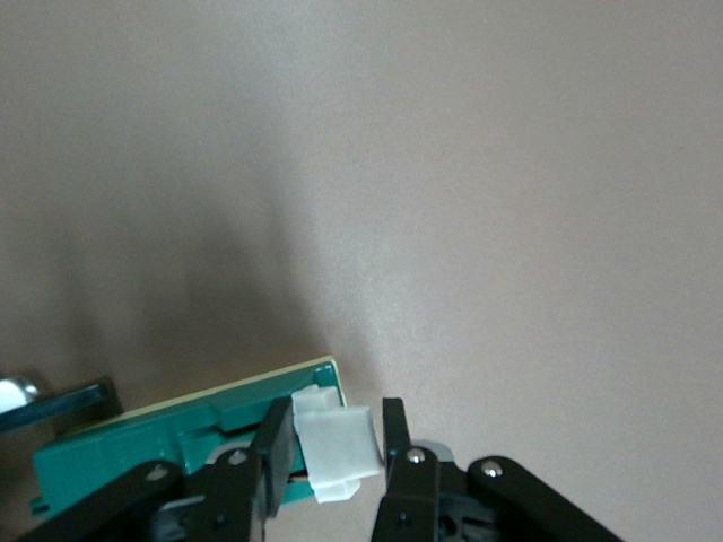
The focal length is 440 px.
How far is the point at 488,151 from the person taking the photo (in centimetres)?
22.6

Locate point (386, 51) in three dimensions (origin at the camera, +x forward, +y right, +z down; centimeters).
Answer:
(21.8, 1.1, -11.1)

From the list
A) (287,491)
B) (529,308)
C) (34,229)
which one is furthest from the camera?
(529,308)

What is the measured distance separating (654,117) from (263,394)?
252mm

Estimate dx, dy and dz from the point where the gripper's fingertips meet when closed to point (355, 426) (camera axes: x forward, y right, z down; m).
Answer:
(-0.010, 0.008, -0.006)

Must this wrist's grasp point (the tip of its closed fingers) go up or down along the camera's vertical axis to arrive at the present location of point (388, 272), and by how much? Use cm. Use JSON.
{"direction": "up", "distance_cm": 6.0}

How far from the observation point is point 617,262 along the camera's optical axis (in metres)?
0.237

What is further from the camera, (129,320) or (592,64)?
(592,64)

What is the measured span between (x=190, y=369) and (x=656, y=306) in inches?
9.72

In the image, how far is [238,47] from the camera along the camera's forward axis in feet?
0.679

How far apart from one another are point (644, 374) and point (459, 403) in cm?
10.8

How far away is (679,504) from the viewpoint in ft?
0.790

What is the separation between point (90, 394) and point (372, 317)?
12.5cm

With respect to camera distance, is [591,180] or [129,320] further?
[591,180]

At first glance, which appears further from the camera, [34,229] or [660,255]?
[660,255]

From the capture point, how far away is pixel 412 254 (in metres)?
0.219

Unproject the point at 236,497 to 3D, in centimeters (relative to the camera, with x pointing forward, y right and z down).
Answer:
(9.6, -2.8, 5.0)

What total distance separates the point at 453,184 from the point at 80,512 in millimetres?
193

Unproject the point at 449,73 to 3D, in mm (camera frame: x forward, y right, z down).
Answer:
(223, 43, -102)

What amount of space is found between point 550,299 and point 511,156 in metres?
0.078

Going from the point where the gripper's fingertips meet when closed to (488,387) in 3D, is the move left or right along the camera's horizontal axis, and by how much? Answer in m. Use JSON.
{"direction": "right", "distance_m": 0.074}

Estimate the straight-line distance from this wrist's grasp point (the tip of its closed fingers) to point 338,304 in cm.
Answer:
6.6

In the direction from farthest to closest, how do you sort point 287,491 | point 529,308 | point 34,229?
point 529,308 → point 34,229 → point 287,491

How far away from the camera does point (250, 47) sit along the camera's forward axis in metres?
0.208

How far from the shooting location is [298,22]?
0.695 feet

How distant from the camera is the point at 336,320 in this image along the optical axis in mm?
212

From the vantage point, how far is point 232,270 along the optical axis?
0.205 metres
